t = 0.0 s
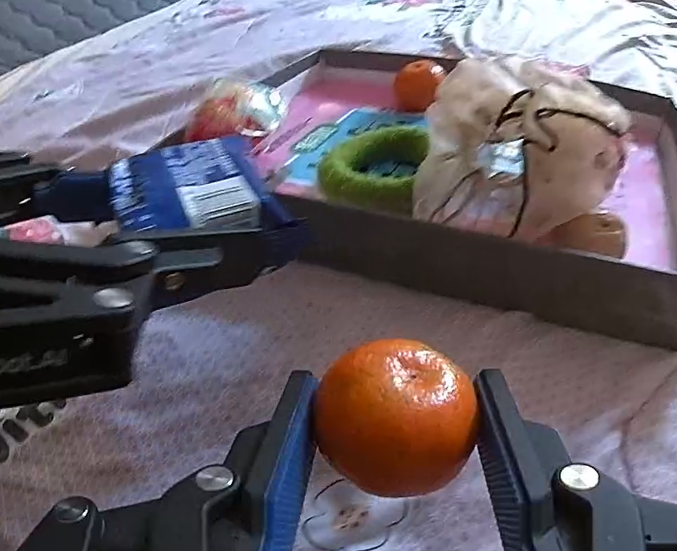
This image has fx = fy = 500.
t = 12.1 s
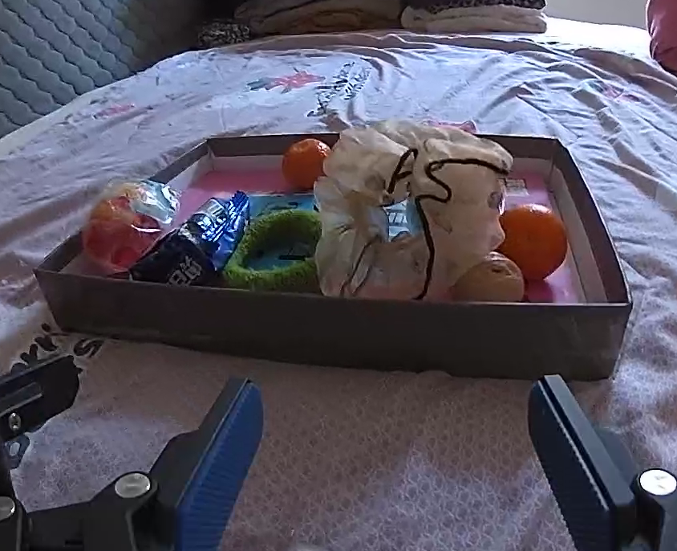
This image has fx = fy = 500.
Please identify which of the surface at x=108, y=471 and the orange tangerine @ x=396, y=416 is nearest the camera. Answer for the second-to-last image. Pretty sure it's the orange tangerine @ x=396, y=416.
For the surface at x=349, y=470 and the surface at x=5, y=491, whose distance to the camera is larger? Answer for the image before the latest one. That would be the surface at x=5, y=491.
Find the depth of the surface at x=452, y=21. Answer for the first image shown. It's about 520 mm away.
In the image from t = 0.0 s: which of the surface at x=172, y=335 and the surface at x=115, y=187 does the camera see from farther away Farther: the surface at x=172, y=335
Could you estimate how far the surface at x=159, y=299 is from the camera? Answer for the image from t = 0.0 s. 123 mm or so.
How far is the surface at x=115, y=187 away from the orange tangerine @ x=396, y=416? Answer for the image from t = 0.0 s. It comes to 120 mm.
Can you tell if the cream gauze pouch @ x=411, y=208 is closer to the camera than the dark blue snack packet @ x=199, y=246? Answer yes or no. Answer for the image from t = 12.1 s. Yes.
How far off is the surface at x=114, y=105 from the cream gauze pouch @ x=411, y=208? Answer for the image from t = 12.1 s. roughly 672 mm
